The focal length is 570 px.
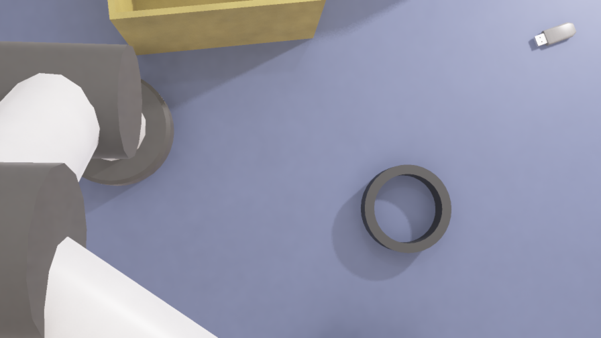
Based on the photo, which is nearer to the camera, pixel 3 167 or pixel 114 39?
pixel 3 167

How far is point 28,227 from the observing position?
0.255 meters

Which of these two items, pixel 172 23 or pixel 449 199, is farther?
pixel 449 199

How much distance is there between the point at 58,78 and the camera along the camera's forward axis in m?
0.408

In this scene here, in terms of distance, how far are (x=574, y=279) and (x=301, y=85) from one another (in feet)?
1.268

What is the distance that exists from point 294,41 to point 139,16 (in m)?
0.194

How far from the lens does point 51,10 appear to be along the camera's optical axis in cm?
63.7

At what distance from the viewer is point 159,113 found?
1.978 feet

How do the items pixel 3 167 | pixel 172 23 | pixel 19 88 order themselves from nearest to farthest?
pixel 3 167 < pixel 19 88 < pixel 172 23

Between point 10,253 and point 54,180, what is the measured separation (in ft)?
0.154

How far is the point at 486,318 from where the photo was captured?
65.0 cm

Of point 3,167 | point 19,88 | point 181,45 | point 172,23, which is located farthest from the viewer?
point 181,45

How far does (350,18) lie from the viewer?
2.177 feet

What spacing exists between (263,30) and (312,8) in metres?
0.072

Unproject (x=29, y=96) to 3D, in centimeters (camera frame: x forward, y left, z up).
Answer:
(37.8, 17.9, 4.8)

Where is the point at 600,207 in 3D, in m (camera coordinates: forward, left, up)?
(0.671, -0.351, -0.045)

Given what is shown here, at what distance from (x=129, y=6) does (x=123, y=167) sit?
168mm

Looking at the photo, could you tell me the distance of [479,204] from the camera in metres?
0.660

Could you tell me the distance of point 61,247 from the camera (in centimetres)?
29.3

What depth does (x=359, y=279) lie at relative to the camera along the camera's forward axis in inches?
25.27

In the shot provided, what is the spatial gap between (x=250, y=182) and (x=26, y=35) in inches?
11.62

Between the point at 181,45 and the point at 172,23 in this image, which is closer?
the point at 172,23

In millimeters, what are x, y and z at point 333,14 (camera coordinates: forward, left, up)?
(662, -38, 179)
